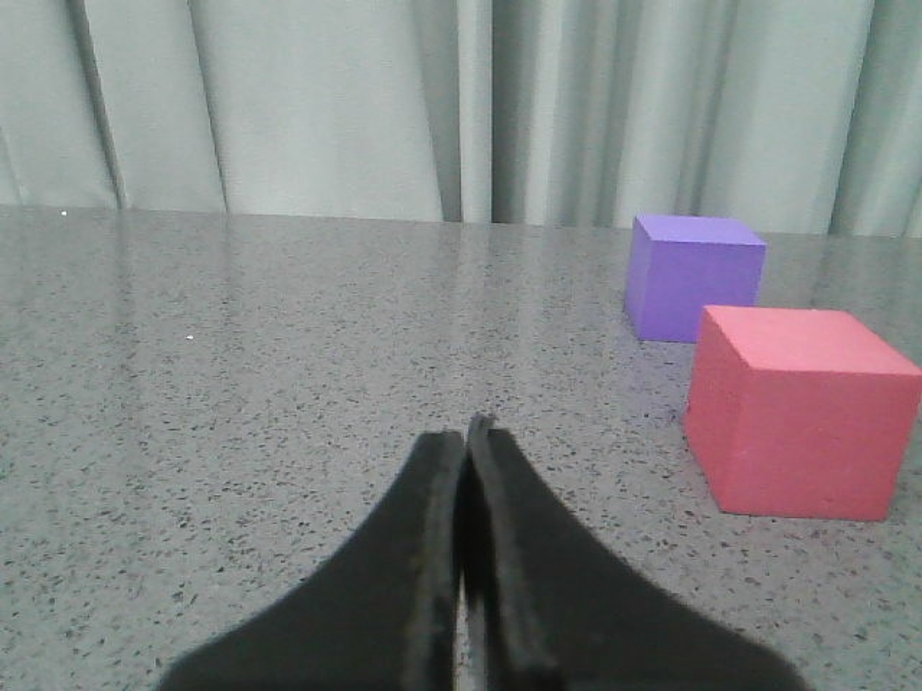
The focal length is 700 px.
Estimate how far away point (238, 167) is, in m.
0.64
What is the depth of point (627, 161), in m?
0.64
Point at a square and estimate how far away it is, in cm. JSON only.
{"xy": [804, 402], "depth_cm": 23.7}
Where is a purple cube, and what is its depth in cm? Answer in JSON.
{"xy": [693, 262], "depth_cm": 38.3}
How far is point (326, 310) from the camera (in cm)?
43.2
